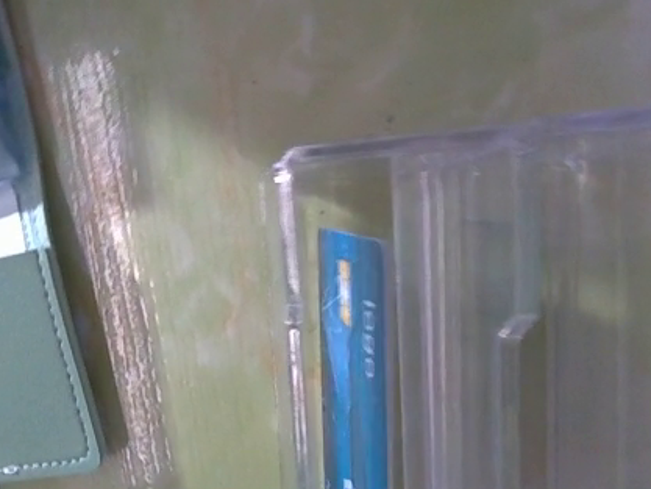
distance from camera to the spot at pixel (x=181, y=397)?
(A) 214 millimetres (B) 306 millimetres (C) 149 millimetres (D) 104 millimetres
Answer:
(C) 149 millimetres
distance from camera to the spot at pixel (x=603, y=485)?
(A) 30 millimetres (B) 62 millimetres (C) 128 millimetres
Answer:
(C) 128 millimetres
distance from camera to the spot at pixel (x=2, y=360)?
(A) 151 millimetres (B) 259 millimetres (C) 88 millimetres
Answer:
(A) 151 millimetres
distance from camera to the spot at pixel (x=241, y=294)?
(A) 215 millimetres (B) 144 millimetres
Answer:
(B) 144 millimetres
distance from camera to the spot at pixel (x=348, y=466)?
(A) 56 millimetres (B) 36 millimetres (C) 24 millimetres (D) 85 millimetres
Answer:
(D) 85 millimetres
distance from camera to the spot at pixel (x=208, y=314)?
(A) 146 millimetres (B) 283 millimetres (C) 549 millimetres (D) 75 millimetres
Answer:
(A) 146 millimetres
